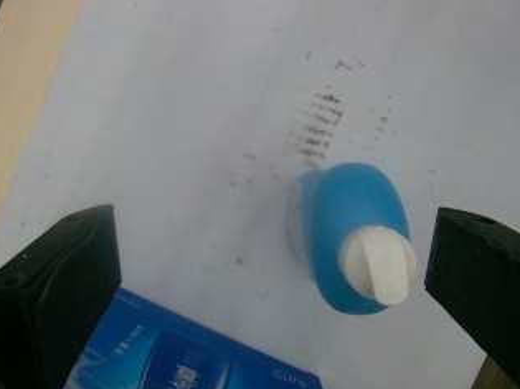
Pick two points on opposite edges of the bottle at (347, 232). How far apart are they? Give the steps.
True size: about 7.9 cm
Edges: (332, 169), (368, 313)
Size in the image = sqrt((368 - 332)^2 + (313 - 169)^2) = 148 px
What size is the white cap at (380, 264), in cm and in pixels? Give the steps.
True size: about 3.2 cm
Edges: (341, 246), (411, 278)
Size in the image = sqrt((411 - 341)^2 + (278 - 246)^2) = 77 px
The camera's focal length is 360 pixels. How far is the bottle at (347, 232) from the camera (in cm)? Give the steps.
Distance = focal length * true size / size in the image = 360 * 7.9 / 148 = 19.2 cm
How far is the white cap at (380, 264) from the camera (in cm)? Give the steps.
Distance = focal length * true size / size in the image = 360 * 3.2 / 77 = 15.0 cm
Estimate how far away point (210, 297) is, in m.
0.355
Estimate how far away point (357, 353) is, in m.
0.350
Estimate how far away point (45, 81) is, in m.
0.376
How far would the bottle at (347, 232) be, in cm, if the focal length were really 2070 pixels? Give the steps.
Distance = focal length * true size / size in the image = 2070 * 7.9 / 148 = 110.5 cm
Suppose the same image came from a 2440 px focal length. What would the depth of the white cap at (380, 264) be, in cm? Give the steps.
Distance = focal length * true size / size in the image = 2440 * 3.2 / 77 = 101.4 cm
